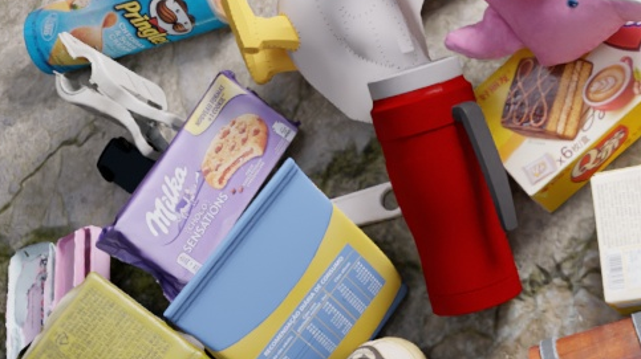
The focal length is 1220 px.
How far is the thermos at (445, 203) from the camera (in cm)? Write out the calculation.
Edges: (410, 68), (491, 308)
Actual span parallel to the image plane ≈ 20.3 cm
Apparent span = √((491 − 410)² + (308 − 68)²) = 253 px
Depth = focal length × actual span ÷ apparent span = 1220 × 20.3 ÷ 253 = 97.9 cm
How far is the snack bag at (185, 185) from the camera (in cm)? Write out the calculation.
Edges: (261, 99), (136, 266)
Actual span parallel to the image plane ≈ 19.3 cm
Apparent span = √((261 − 136)² + (266 − 99)²) = 209 px
Depth = focal length × actual span ÷ apparent span = 1220 × 19.3 ÷ 209 = 112.7 cm
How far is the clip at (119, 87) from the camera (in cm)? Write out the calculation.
Edges: (58, 35), (183, 122)
Actual span parallel to the image plane ≈ 14.8 cm
Apparent span = √((183 − 58)² + (122 − 35)²) = 152 px
Depth = focal length × actual span ÷ apparent span = 1220 × 14.8 ÷ 152 = 118.8 cm
